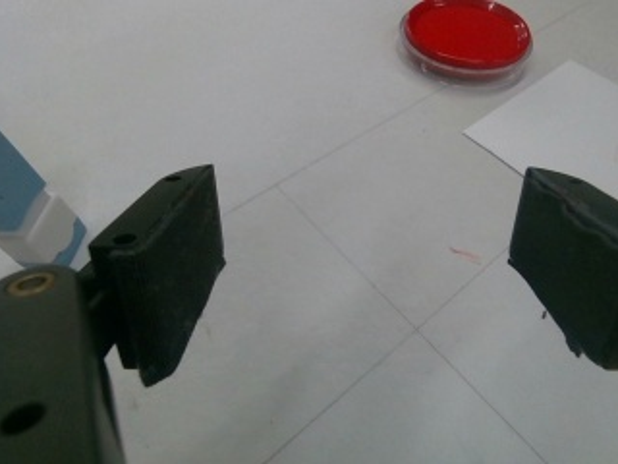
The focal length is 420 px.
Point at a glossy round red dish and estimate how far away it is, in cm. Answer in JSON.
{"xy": [466, 37], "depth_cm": 25.0}
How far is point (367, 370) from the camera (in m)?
0.15
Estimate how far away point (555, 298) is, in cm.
9.3
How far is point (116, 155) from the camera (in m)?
0.20
